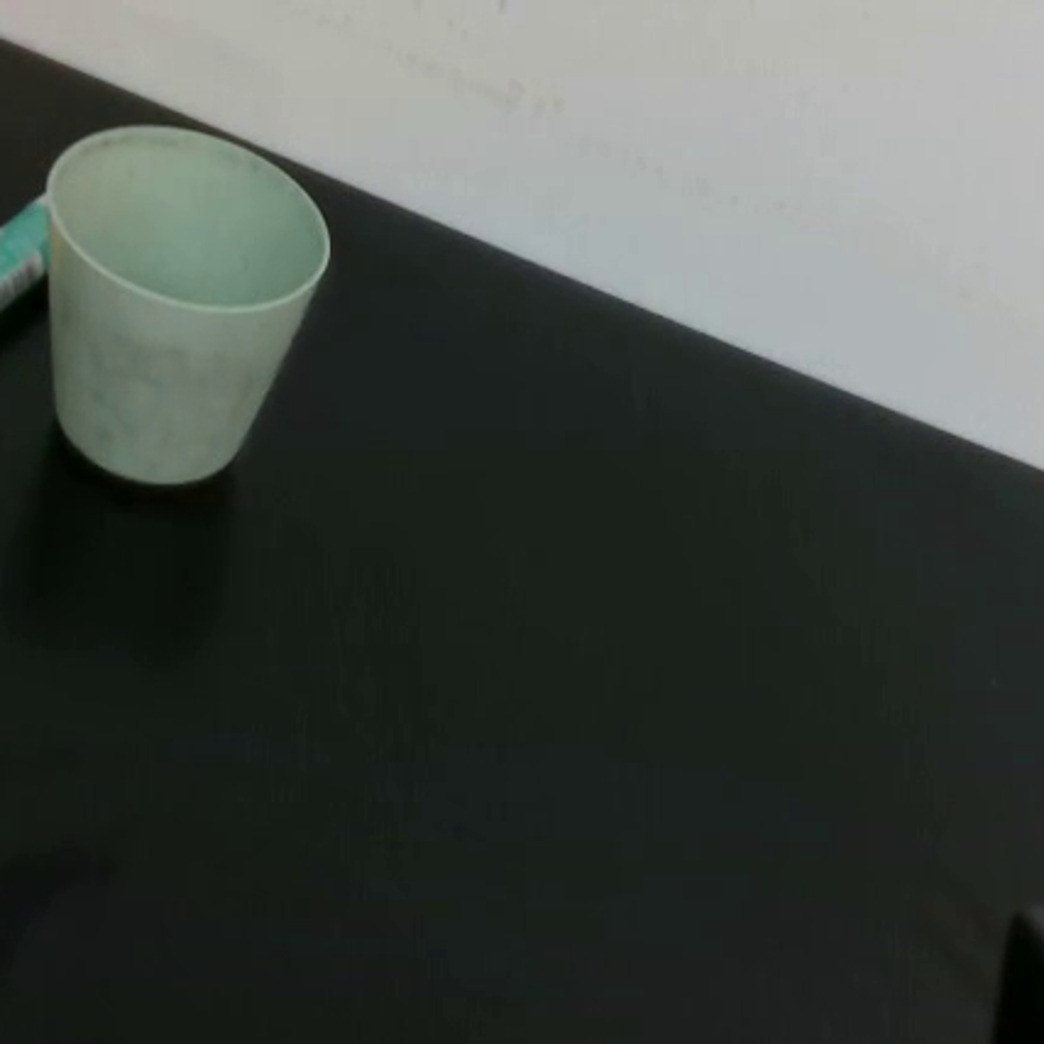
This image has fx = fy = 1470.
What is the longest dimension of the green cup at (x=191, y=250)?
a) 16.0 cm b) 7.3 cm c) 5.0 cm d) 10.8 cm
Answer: d
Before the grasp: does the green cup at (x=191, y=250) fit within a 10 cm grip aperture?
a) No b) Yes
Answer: b
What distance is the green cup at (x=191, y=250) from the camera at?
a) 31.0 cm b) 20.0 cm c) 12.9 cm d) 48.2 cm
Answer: d
